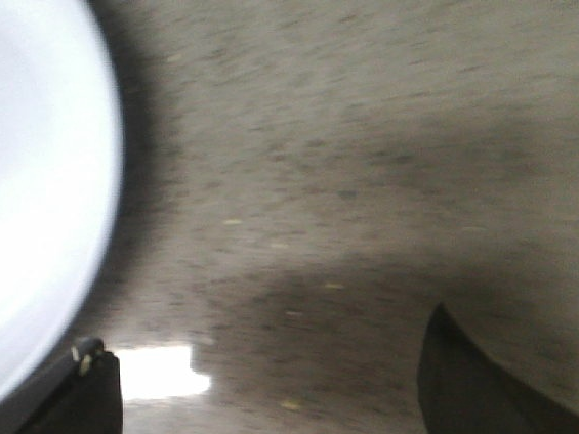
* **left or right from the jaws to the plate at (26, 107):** Left
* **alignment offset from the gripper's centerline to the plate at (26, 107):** 4.0 inches left, 1.8 inches up
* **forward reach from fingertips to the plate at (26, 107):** 4.8 inches
